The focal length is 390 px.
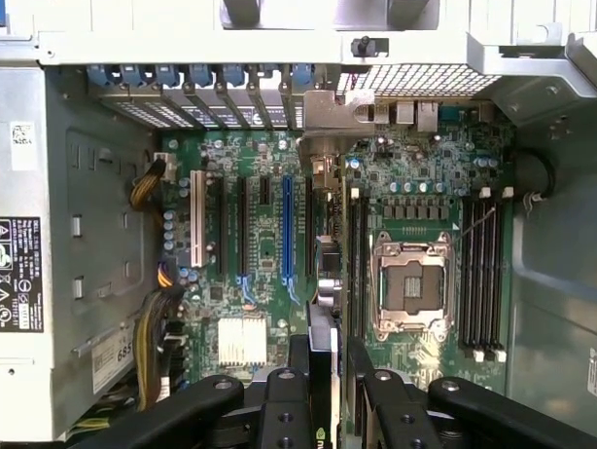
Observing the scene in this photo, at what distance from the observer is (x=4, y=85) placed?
8.06 inches

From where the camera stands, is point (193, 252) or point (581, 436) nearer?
point (581, 436)

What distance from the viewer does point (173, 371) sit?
0.352m

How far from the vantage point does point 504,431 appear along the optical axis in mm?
92

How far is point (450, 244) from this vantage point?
1.147 feet

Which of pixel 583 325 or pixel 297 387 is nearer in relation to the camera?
pixel 297 387

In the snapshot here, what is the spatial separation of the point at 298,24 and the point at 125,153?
19.7cm

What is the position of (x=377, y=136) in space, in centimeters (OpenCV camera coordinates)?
(7.1, -7.8, 34.4)

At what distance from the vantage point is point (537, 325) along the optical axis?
0.314 metres

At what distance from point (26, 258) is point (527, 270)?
0.371m

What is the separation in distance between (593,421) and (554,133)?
202mm

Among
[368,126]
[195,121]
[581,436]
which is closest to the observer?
[581,436]

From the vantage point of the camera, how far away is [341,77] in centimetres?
23.0

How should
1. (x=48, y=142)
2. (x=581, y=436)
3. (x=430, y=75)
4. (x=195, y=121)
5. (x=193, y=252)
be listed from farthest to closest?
(x=193, y=252), (x=195, y=121), (x=430, y=75), (x=48, y=142), (x=581, y=436)

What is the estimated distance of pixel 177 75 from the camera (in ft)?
0.756

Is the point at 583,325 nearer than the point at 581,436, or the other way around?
the point at 581,436

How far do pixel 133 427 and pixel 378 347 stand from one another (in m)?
0.300

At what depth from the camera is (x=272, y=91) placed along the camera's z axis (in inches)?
9.58

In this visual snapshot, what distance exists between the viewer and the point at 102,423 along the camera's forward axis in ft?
0.973

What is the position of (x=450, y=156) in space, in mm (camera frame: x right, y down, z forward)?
(137, -61, 346)

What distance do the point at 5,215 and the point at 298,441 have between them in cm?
21.3

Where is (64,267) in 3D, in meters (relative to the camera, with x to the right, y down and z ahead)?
(-0.138, 0.025, 0.224)

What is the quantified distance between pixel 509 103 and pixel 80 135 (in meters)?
0.296
